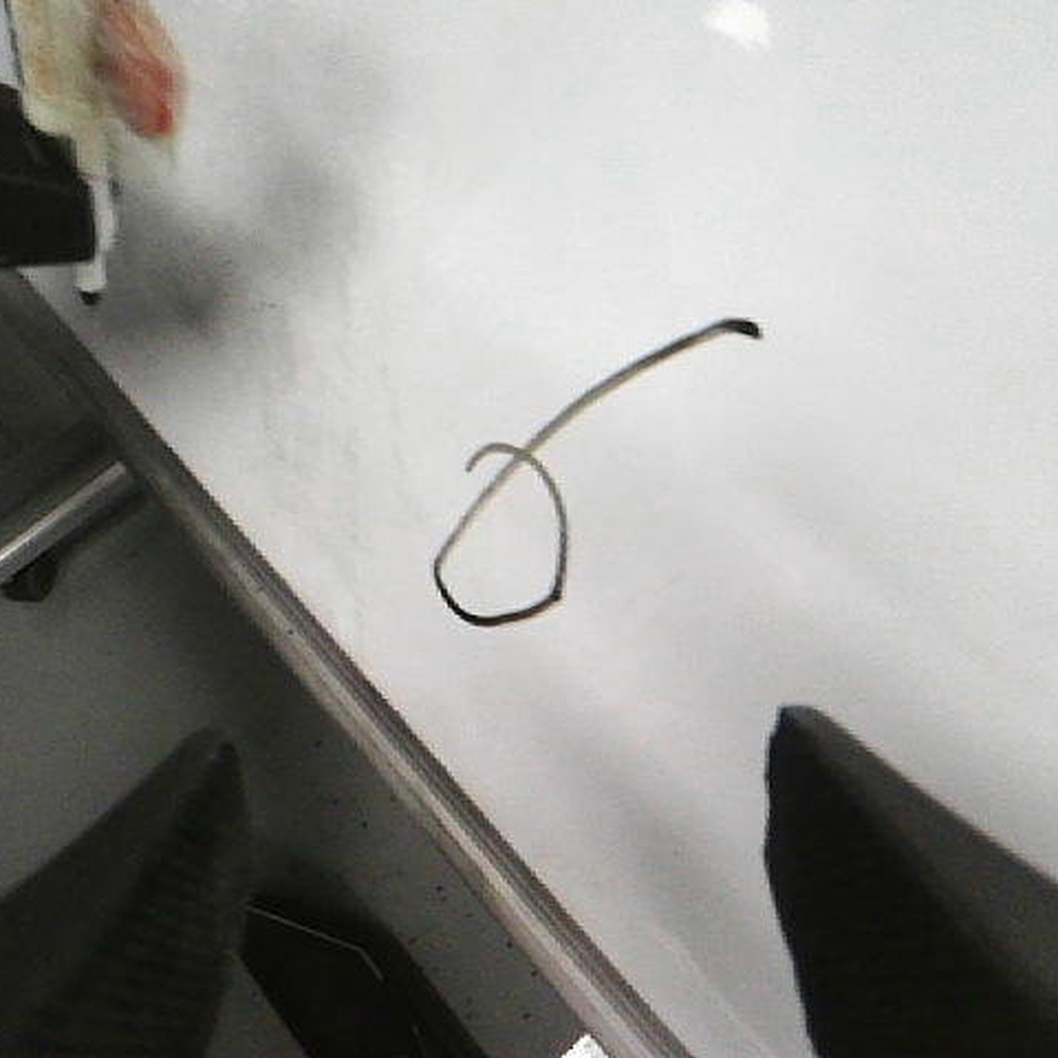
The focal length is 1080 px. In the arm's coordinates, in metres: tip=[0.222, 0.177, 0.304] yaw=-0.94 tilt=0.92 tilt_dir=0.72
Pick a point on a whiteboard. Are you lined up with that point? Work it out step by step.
Whiteboard: pixel (904, 512)
Where the gripper would land if lowered vertically: (609, 1018)
Error right in the image ≈ 0.068 m
Error up in the image ≈ 0.069 m
Image right, in the arm's axes = (cos(yaw), sin(yaw)) = (cos(-0.94), sin(-0.94)) = (0.590, -0.808)
Image up, in the arm's axes = (-sin(yaw), cos(yaw)) = (0.808, 0.590)
Move = error right × image right + error up × image up = 0.068 × (0.590, -0.808) + 0.069 × (0.808, 0.590) = (0.096, -0.014) m
New position = tip + move = (0.222, 0.177) + (0.096, -0.014) = (0.318, 0.163) m
Length of the move = √(0.096² + (-0.014)²) = 0.097 m
Lined up (within 0.02 m)? 0.097 ≥ 0.02, so no
